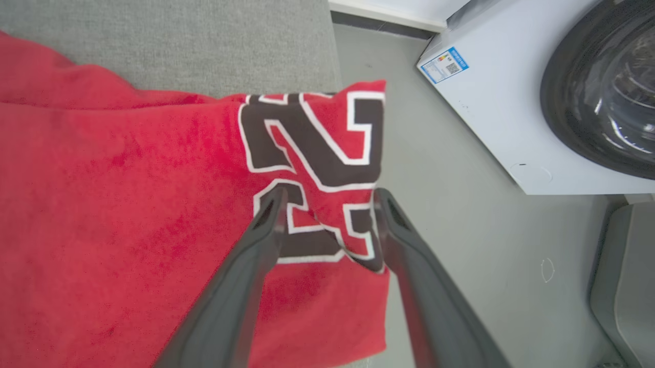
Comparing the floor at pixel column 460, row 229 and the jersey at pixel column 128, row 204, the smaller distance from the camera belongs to the jersey.
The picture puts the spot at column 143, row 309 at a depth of 12.5 centimetres.
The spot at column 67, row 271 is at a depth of 11.1 centimetres.
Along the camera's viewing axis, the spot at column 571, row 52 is 48.0 centimetres out.
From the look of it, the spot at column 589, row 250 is 90.4 centimetres from the camera.
